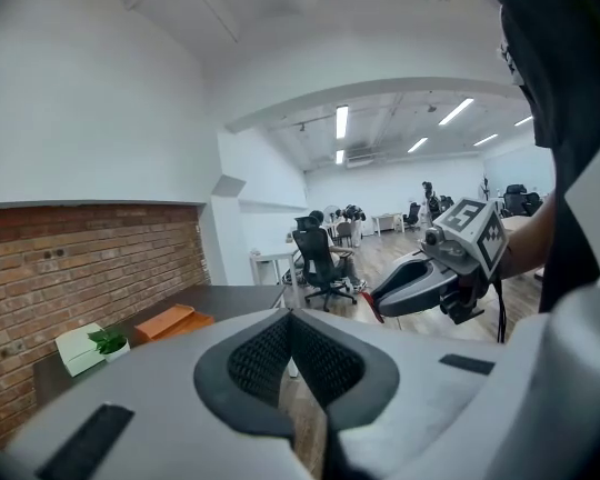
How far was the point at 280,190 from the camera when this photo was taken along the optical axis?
133.25 inches

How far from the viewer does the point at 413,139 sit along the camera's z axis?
461.4 centimetres

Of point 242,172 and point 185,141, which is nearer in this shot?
point 185,141

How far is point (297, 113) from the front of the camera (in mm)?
2795

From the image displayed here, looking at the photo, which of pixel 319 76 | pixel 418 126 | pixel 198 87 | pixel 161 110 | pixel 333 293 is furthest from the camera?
pixel 418 126

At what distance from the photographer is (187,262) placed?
49.18 inches

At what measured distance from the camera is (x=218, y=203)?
144.5cm

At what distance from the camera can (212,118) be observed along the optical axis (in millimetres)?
1331

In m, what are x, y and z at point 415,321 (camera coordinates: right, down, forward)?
(1.201, 0.867, 1.500)

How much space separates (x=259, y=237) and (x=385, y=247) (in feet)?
11.46

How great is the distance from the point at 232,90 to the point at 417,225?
22.035ft

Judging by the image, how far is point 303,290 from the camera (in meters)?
2.71

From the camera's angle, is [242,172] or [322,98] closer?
[322,98]

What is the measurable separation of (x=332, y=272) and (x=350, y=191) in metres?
4.11

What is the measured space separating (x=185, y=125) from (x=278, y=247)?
219.5 centimetres

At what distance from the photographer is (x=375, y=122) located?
369.0cm

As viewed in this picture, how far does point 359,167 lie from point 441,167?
315.4 cm

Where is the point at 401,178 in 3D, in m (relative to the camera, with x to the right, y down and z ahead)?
(3.540, -2.081, 5.116)

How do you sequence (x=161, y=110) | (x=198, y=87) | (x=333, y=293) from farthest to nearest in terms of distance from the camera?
(x=333, y=293), (x=198, y=87), (x=161, y=110)

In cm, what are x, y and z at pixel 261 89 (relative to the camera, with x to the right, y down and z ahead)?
(-34.3, -139.3, 118.9)

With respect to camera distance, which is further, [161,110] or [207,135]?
[207,135]

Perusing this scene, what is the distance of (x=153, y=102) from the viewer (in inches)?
29.28

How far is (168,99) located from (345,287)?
3.00 metres
